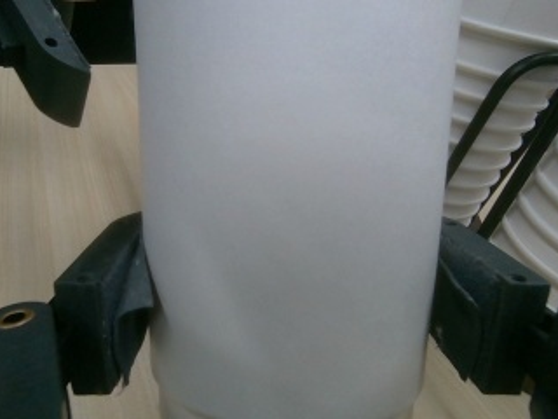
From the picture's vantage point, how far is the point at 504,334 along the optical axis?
0.067 metres

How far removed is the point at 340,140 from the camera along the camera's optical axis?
5.8cm

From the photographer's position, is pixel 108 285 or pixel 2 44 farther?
pixel 2 44

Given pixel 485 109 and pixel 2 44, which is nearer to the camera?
pixel 2 44

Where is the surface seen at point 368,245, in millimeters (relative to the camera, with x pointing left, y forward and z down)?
(-15, 64, 6)

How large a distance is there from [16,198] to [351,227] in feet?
0.785

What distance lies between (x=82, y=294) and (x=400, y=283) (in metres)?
0.054

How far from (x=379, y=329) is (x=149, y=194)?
0.160 feet

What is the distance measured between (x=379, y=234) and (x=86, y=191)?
0.745ft

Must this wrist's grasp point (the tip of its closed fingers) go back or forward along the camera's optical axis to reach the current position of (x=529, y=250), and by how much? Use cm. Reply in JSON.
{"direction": "forward", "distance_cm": 6.6}

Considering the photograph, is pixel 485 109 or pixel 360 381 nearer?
pixel 360 381

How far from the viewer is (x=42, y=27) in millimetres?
92

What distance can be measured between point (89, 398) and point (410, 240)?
143mm

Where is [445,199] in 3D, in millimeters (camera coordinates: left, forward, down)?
(-97, 230, -6)

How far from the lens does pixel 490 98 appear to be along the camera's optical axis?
0.611ft

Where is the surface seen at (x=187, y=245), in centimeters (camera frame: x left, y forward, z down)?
(1.6, 6.5, 0.6)

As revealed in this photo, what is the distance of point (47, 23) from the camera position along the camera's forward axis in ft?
0.305

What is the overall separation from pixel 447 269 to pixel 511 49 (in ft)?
0.498

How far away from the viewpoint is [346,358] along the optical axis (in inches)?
2.64

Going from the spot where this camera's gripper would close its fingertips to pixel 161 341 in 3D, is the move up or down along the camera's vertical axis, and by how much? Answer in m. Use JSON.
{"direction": "down", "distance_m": 0.020}

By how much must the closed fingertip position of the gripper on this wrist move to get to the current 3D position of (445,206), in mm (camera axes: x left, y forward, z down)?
(-99, 121, -8)

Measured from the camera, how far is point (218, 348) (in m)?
0.067

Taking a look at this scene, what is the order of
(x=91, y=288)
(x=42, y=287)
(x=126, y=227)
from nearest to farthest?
1. (x=91, y=288)
2. (x=126, y=227)
3. (x=42, y=287)

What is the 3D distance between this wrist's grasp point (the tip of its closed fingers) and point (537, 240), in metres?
0.131

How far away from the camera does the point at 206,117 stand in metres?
0.059

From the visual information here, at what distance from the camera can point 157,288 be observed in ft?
0.238

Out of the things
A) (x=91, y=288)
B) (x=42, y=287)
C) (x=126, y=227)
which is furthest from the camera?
(x=42, y=287)
